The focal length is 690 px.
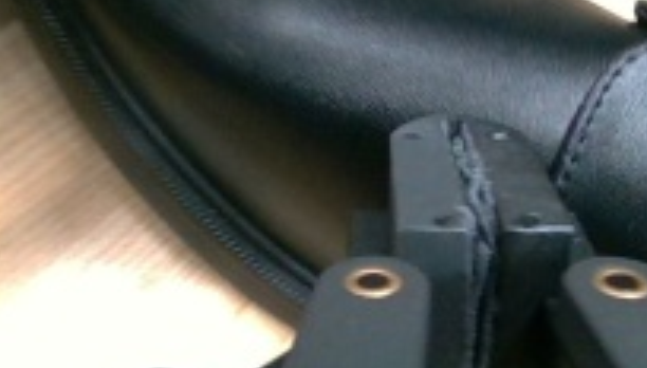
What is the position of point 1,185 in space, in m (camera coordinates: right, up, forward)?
(-0.065, 0.000, 0.146)

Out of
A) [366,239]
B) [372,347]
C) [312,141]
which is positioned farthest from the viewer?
[312,141]

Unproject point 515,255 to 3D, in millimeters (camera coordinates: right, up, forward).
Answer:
(22, -8, 78)

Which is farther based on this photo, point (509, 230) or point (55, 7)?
point (55, 7)

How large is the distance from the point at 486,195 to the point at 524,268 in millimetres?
12

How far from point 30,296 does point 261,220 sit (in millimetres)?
48

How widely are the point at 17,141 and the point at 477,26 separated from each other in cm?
10.0

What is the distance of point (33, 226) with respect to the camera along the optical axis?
0.145 metres

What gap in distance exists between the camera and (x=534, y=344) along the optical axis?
83 millimetres

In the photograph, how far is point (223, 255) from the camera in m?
0.139

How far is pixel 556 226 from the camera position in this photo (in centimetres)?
7.7

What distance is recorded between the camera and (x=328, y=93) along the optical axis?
11.0cm

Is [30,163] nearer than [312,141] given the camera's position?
No

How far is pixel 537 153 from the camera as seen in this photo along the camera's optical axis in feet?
0.320

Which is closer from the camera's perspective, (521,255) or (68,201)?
(521,255)

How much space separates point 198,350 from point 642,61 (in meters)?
0.100

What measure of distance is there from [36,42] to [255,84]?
6.5 centimetres

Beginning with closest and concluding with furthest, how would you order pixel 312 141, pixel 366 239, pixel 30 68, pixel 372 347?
pixel 372 347, pixel 366 239, pixel 312 141, pixel 30 68

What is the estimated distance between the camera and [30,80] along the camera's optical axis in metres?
0.158

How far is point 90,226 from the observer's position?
148 mm

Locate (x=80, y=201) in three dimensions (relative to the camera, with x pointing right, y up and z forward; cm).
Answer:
(-5.0, -0.4, 15.0)

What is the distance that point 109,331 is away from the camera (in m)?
0.140

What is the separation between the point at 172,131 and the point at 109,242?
31 mm
